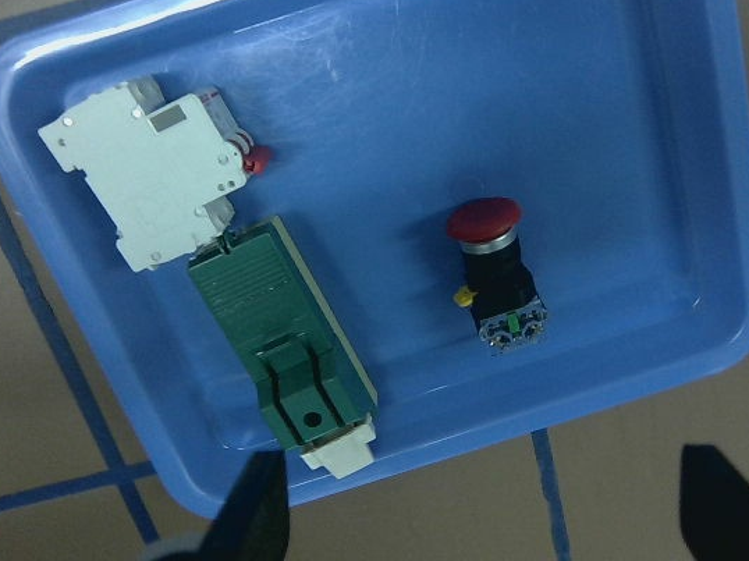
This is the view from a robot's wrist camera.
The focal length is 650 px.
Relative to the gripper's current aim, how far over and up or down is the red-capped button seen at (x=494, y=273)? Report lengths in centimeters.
1.9 centimetres right, 1.8 centimetres up

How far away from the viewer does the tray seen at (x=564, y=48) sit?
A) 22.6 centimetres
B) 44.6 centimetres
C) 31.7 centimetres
C)

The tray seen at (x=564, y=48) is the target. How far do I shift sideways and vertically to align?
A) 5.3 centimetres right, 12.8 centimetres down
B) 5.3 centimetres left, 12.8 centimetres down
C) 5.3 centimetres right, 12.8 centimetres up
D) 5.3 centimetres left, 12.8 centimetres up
C)

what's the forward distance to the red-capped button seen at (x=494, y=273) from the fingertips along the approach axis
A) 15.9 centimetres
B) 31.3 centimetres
A)

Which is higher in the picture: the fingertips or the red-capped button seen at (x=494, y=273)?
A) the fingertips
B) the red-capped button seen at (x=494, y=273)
B)

